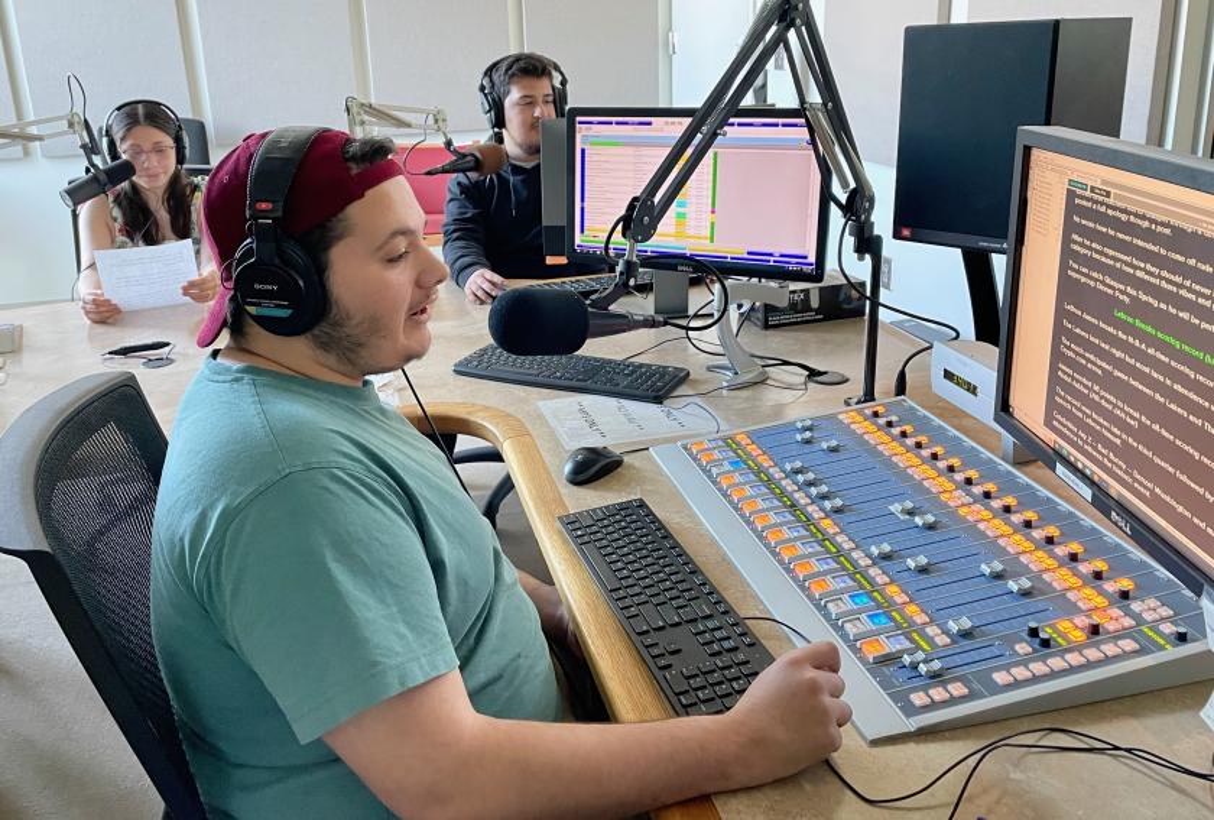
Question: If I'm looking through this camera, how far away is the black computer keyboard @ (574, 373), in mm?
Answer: Around 2564 mm.

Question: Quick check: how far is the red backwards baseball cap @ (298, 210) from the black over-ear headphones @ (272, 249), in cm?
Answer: approx 5.4 cm

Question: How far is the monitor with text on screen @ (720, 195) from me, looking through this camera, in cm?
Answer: Around 264.7 cm.

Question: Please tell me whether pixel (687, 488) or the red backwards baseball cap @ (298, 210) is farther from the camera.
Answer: Farther: pixel (687, 488)

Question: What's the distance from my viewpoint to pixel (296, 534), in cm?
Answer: It's about 160.3 cm away.

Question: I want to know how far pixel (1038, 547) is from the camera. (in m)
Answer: Close to 1.841 m.

